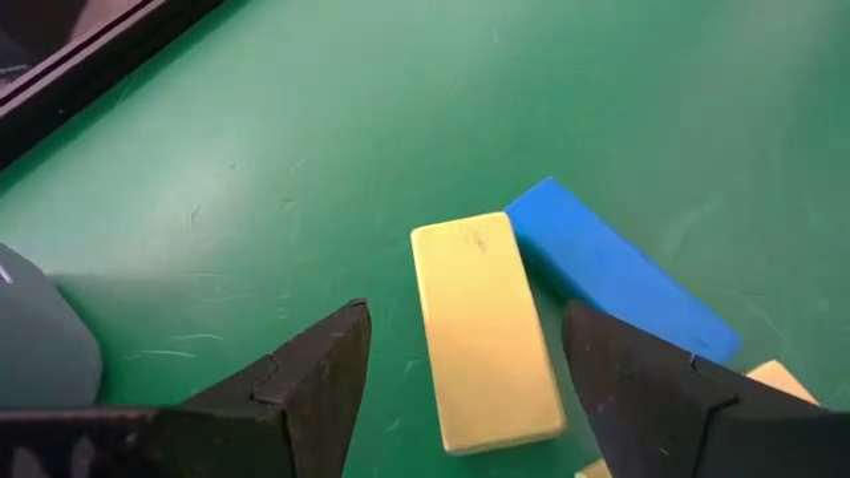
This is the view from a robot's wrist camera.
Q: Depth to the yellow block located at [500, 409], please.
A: It's about 0.102 meters away.
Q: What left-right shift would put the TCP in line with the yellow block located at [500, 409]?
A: My estimate is 0.007 meters right.
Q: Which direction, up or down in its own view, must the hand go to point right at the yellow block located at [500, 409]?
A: Go down.
